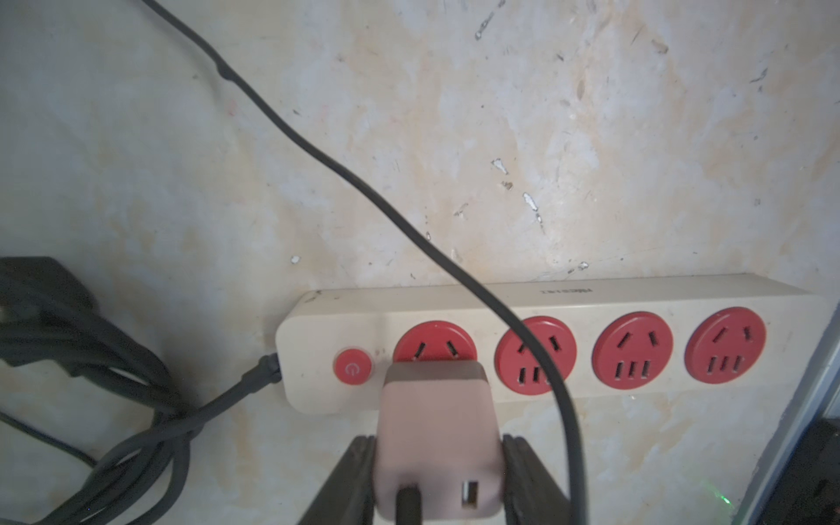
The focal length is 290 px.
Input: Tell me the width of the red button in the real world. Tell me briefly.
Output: I'd put it at 15 millimetres.
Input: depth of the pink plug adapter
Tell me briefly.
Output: I'd say 84 millimetres.
